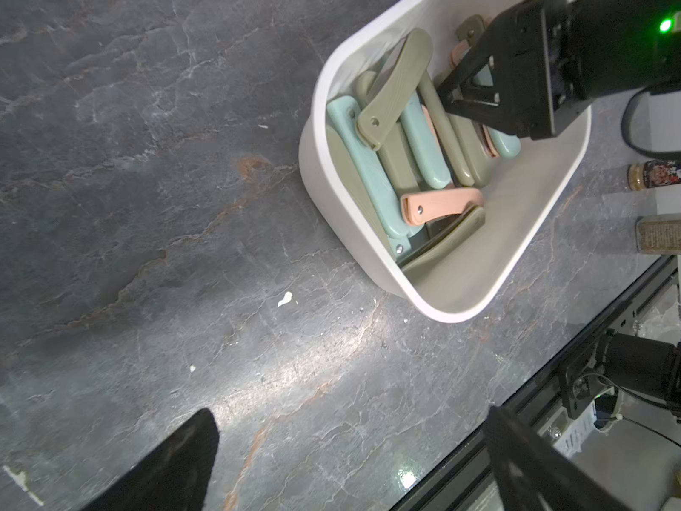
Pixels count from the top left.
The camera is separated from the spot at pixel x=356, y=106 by 18.9 centimeters.
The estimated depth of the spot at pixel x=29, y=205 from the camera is 13.9 centimeters.
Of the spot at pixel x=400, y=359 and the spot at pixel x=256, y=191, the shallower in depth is the spot at pixel x=256, y=191.
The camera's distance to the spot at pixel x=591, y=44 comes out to 14.4 centimeters.
